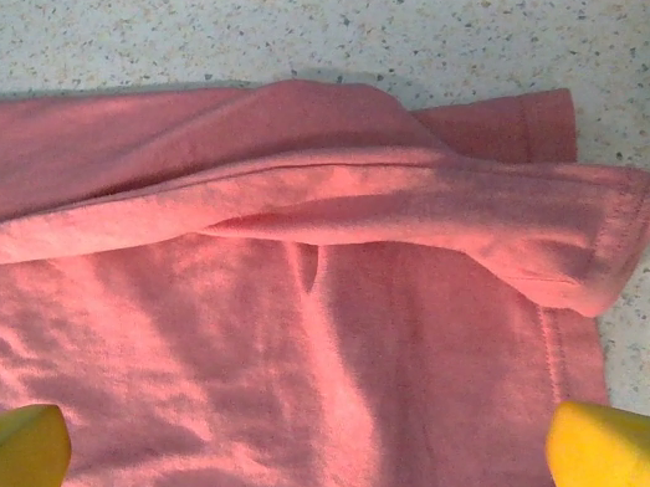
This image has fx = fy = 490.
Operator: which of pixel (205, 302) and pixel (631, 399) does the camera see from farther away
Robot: pixel (205, 302)
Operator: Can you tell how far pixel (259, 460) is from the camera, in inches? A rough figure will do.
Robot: 9
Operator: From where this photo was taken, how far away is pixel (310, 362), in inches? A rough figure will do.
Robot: 9
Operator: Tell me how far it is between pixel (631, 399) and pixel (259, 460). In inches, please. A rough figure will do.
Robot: 6
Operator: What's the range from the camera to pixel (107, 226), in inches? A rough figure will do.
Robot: 9
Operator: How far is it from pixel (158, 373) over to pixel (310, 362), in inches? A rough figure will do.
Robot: 3
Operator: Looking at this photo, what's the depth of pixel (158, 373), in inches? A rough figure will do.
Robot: 9
